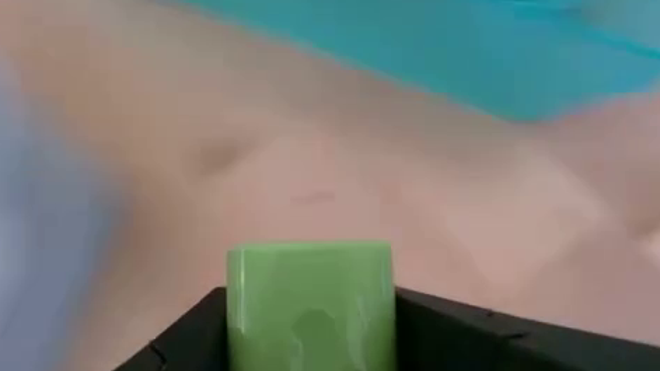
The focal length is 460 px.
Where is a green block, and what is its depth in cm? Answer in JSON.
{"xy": [311, 336], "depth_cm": 8.1}
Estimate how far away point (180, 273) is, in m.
0.17
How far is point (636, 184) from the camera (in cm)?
15.4
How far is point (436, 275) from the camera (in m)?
0.16
